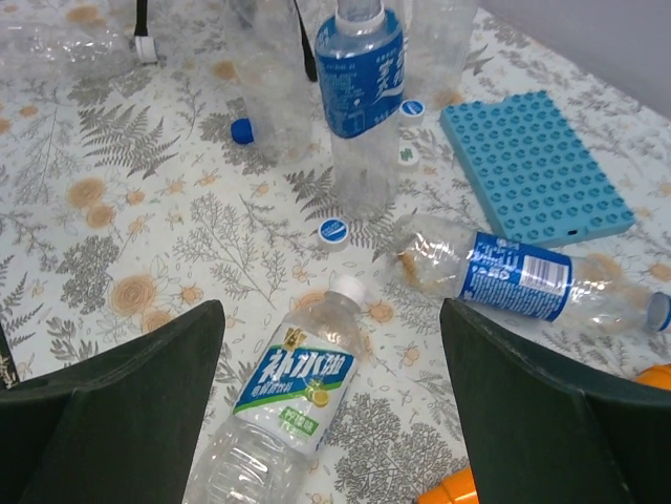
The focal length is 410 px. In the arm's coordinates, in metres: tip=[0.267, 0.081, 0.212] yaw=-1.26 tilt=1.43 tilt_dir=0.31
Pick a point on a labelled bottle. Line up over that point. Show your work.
Labelled bottle: pixel (255, 461)
Spot straight below the gripper: (338, 404)
Error right in the picture ≈ -0.051 m
Error up in the picture ≈ -0.036 m
Picture right, in the arm's axes = (cos(yaw), sin(yaw)) = (cos(-1.26), sin(-1.26)) = (0.306, -0.952)
Picture up, in the arm's axes = (-sin(yaw), cos(yaw)) = (0.952, 0.306)
Move = error right × picture right + error up × picture up = -0.051 × (0.306, -0.952) + (-0.036) × (0.952, 0.306) = (-0.050, 0.038) m
Goal = tip + move = (0.267, 0.081) + (-0.050, 0.038) = (0.217, 0.119) m
Length of the move = √((-0.050)² + 0.038²) = 0.063 m
Lined up before the move (within 0.02 m)? 0.063 ≥ 0.02, so no
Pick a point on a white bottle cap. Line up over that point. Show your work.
White bottle cap: pixel (333, 231)
Spot straight below the gripper: (338, 404)
Error right in the picture ≈ -0.005 m
Error up in the picture ≈ 0.163 m
Picture right, in the arm's axes = (cos(yaw), sin(yaw)) = (cos(-1.26), sin(-1.26)) = (0.306, -0.952)
Picture up, in the arm's axes = (-sin(yaw), cos(yaw)) = (0.952, 0.306)
Move = error right × picture right + error up × picture up = -0.005 × (0.306, -0.952) + 0.163 × (0.952, 0.306) = (0.154, 0.055) m
Goal = tip + move = (0.267, 0.081) + (0.154, 0.055) = (0.421, 0.136) m
Length of the move = √(0.154² + 0.055²) = 0.164 m
Lined up before the move (within 0.02 m)? 0.164 ≥ 0.02, so no
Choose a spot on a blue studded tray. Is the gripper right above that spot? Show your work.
Blue studded tray: pixel (543, 193)
Spot straight below the gripper: (338, 404)
Error right in the picture ≈ 0.201 m
Error up in the picture ≈ 0.203 m
Picture right, in the arm's axes = (cos(yaw), sin(yaw)) = (cos(-1.26), sin(-1.26)) = (0.306, -0.952)
Picture up, in the arm's axes = (-sin(yaw), cos(yaw)) = (0.952, 0.306)
Move = error right × picture right + error up × picture up = 0.201 × (0.306, -0.952) + 0.203 × (0.952, 0.306) = (0.255, -0.129) m
Goal = tip + move = (0.267, 0.081) + (0.255, -0.129) = (0.522, -0.048) m
Length of the move = √(0.255² + (-0.129)²) = 0.286 m
Lined up (within 0.02 m)? 0.286 ≥ 0.02, so no
